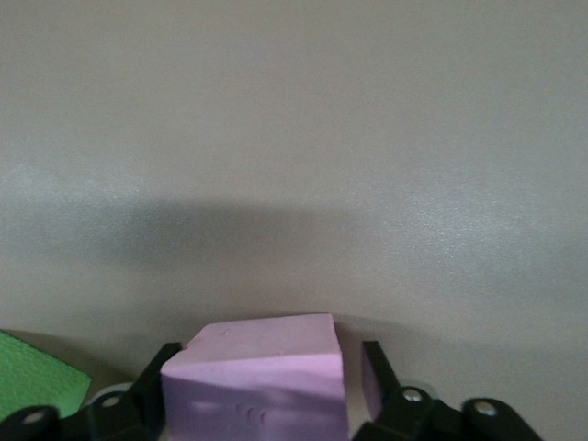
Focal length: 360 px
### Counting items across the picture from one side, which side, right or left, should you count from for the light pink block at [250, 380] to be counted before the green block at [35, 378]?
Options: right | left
right

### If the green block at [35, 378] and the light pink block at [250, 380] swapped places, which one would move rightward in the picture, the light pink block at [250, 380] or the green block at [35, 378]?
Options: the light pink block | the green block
the green block

